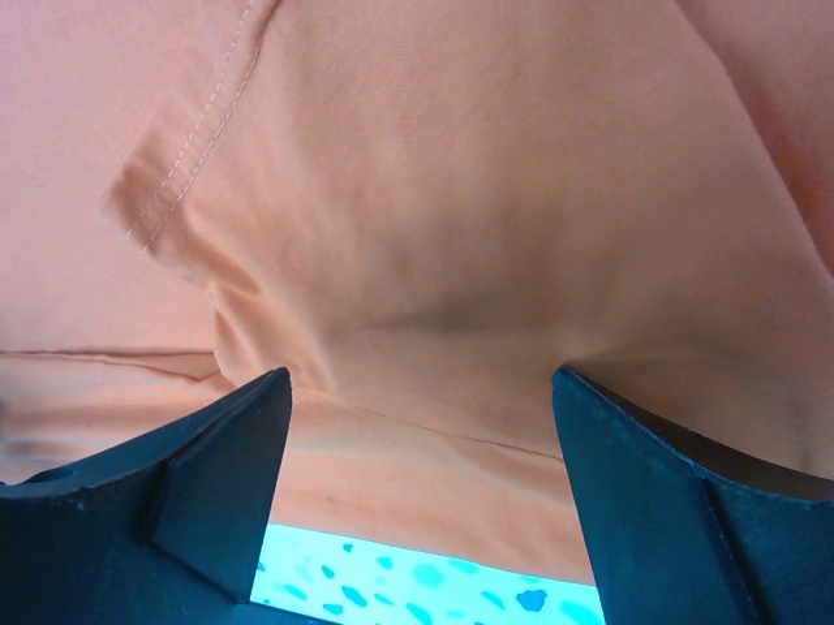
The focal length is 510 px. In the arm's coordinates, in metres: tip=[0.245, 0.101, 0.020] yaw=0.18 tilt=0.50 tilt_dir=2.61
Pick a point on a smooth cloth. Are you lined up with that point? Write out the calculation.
Smooth cloth: at (426, 202)
Going straight down, the gripper lands at: (437, 359)
Gap right in the picture: about -0.004 m
Gap up in the picture: about 0.050 m
Picture right, in the arm's axes = (cos(yaw), sin(yaw)) = (cos(0.18), sin(0.18)) = (0.984, 0.179)
Picture up, in the arm's axes = (-sin(yaw), cos(yaw)) = (-0.179, 0.984)
Move = gap right * picture right + gap up * picture up = -0.004 * (0.984, 0.179) + 0.050 * (-0.179, 0.984) = (-0.013, 0.048) m
New position = tip + move = (0.245, 0.101) + (-0.013, 0.048) = (0.232, 0.149) m
Length of the move = sqrt((-0.013)^2 + 0.048^2) = 0.050 m
Lined up (within 0.02 m)? 0.050 >= 0.02, so no
